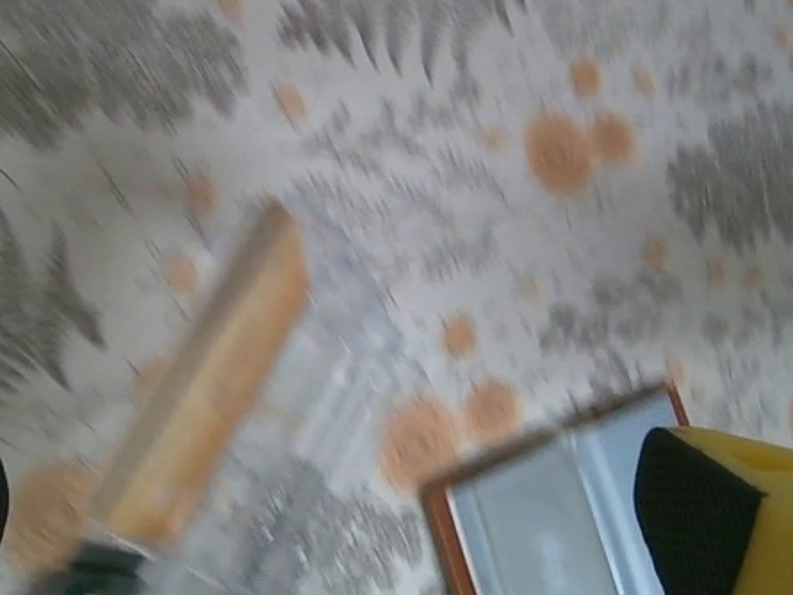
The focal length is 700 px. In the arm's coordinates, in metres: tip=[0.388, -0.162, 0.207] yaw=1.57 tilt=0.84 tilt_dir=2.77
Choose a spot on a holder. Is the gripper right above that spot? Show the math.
Holder: at (558, 529)
Spot straight below the gripper: (183, 450)
Gap right in the image ≈ 0.188 m
Gap up in the image ≈ -0.038 m
Image right, in the arm's axes = (cos(yaw), sin(yaw)) = (cos(1.57), sin(1.57)) = (0.001, 1.000)
Image up, in the arm's axes = (-sin(yaw), cos(yaw)) = (-1.000, 0.001)
Move = gap right · image right + gap up · image up = 0.188 · (0.001, 1.000) + (-0.038) · (-1.000, 0.001) = (0.038, 0.188) m
New position = tip + move = (0.388, -0.162) + (0.038, 0.188) = (0.426, 0.026) m
Length of the move = √(0.038² + 0.188²) = 0.192 m
Lined up (within 0.02 m)? 0.192 ≥ 0.02, so no
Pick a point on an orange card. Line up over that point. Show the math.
Orange card: at (207, 387)
Spot straight below the gripper: (183, 450)
Gap right in the image ≈ 0.005 m
Gap up in the image ≈ 0.015 m
Image right, in the arm's axes = (cos(yaw), sin(yaw)) = (cos(1.57), sin(1.57)) = (0.001, 1.000)
Image up, in the arm's axes = (-sin(yaw), cos(yaw)) = (-1.000, 0.001)
Move = gap right · image right + gap up · image up = 0.005 · (0.001, 1.000) + 0.015 · (-1.000, 0.001) = (-0.015, 0.005) m
New position = tip + move = (0.388, -0.162) + (-0.015, 0.005) = (0.373, -0.157) m
Length of the move = √((-0.015)² + 0.005²) = 0.016 m
Already lined up (within 0.02 m)? 0.016 < 0.02, so yes
